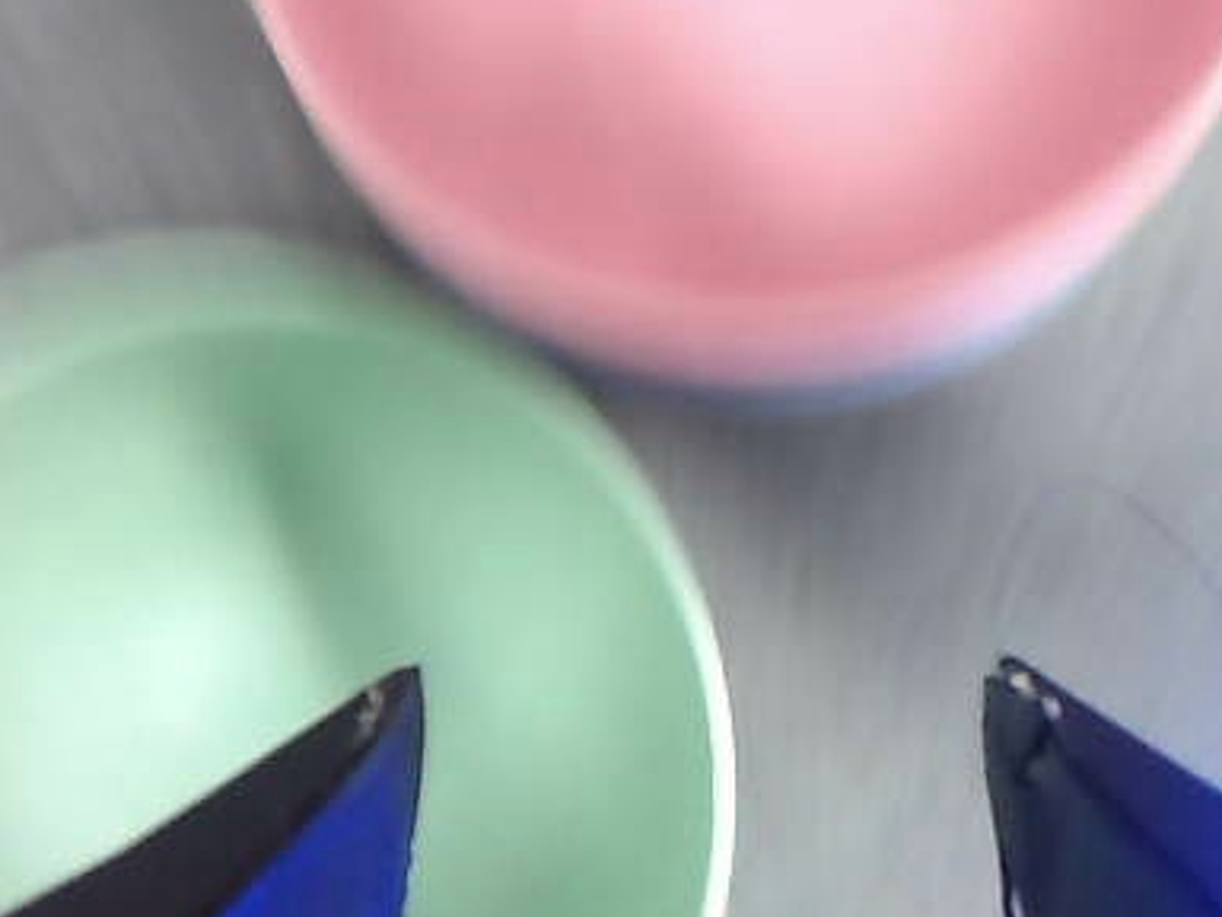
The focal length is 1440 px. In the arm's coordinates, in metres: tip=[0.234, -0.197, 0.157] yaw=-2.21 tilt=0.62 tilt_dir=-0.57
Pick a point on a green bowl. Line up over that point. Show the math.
Green bowl: pixel (163, 488)
Going straight down, the gripper lands at: (737, 744)
Error right in the picture ≈ -0.103 m
Error up in the picture ≈ 0.046 m
Picture right, in the arm's axes = (cos(yaw), sin(yaw)) = (cos(-2.21), sin(-2.21)) = (-0.597, -0.803)
Picture up, in the arm's axes = (-sin(yaw), cos(yaw)) = (0.803, -0.597)
Move = error right · picture right + error up · picture up = -0.103 · (-0.597, -0.803) + 0.046 · (0.803, -0.597) = (0.098, 0.055) m
New position = tip + move = (0.234, -0.197) + (0.098, 0.055) = (0.332, -0.142) m
Distance to move = √(0.098² + 0.055²) = 0.112 m
Lined up before the move (within 0.02 m)? 0.112 ≥ 0.02, so no
